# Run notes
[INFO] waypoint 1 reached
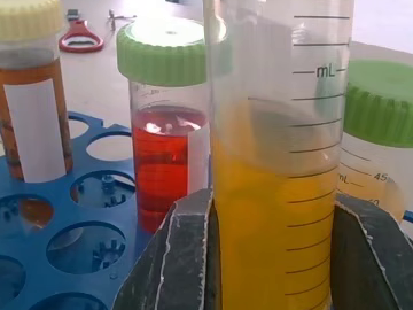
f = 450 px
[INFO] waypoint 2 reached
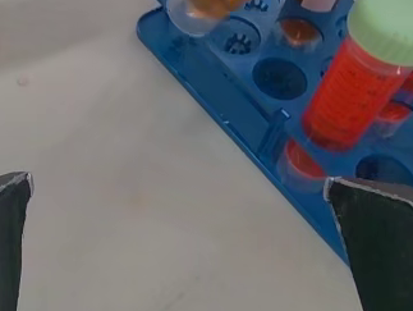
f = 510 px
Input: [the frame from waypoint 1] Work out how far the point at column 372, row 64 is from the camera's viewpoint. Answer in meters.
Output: 0.139
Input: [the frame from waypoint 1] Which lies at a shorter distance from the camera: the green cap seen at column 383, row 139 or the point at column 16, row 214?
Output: green cap seen at column 383, row 139
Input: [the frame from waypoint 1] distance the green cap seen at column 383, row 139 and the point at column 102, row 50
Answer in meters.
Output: 0.437
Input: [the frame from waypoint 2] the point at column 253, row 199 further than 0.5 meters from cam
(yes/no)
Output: no
